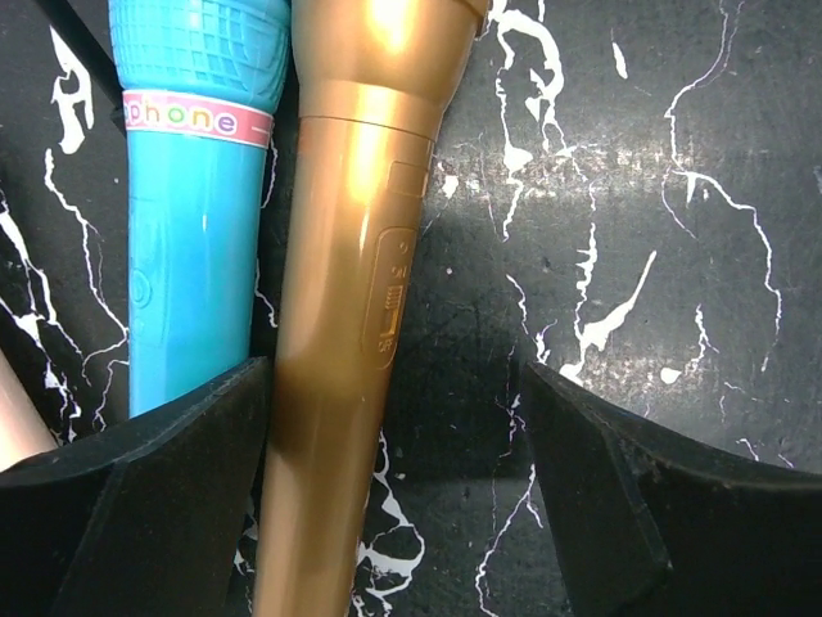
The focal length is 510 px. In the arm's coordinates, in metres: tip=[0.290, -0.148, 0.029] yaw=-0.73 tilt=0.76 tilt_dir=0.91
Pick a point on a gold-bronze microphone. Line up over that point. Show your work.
Gold-bronze microphone: pixel (352, 259)
Spot straight below the gripper: (395, 374)
Gap right in the picture ≈ -0.009 m
Gap up in the picture ≈ 0.034 m
Picture right, in the arm's axes = (cos(yaw), sin(yaw)) = (cos(-0.73), sin(-0.73)) = (0.745, -0.667)
Picture up, in the arm's axes = (-sin(yaw), cos(yaw)) = (0.667, 0.745)
Move = gap right × picture right + gap up × picture up = -0.009 × (0.745, -0.667) + 0.034 × (0.667, 0.745) = (0.016, 0.031) m
New position = tip + move = (0.290, -0.148) + (0.016, 0.031) = (0.306, -0.117) m
Length of the move = √(0.016² + 0.031²) = 0.035 m
Lined up before moving (within 0.02 m)? 0.035 ≥ 0.02, so no
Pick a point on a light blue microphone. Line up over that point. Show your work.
Light blue microphone: pixel (193, 230)
Spot straight below the gripper: (395, 374)
Gap right in the picture ≈ -0.050 m
Gap up in the picture ≈ 0.041 m
Picture right, in the arm's axes = (cos(yaw), sin(yaw)) = (cos(-0.73), sin(-0.73)) = (0.745, -0.667)
Picture up, in the arm's axes = (-sin(yaw), cos(yaw)) = (0.667, 0.745)
Move = gap right × picture right + gap up × picture up = -0.050 × (0.745, -0.667) + 0.041 × (0.667, 0.745) = (-0.010, 0.064) m
New position = tip + move = (0.290, -0.148) + (-0.010, 0.064) = (0.280, -0.084) m
Length of the move = √((-0.010)² + 0.064²) = 0.065 m
Lined up before moving (within 0.02 m)? 0.065 ≥ 0.02, so no
